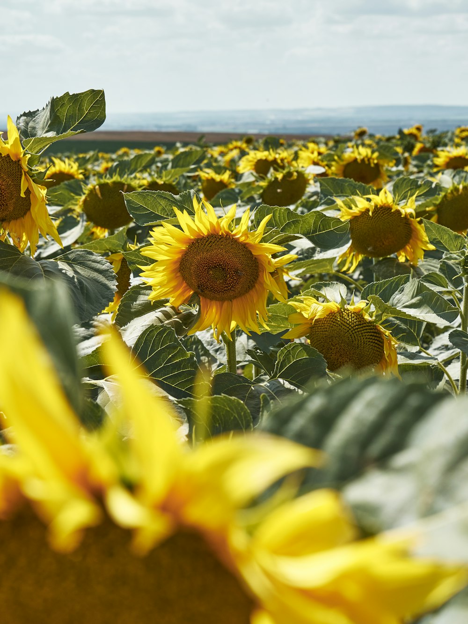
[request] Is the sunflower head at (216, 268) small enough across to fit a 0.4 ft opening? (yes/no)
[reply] No.
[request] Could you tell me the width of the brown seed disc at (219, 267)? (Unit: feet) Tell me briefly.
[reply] Somewhere near 0.4 ft.
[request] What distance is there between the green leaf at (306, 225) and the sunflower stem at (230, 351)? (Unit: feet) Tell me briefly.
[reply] 0.8 ft or so.
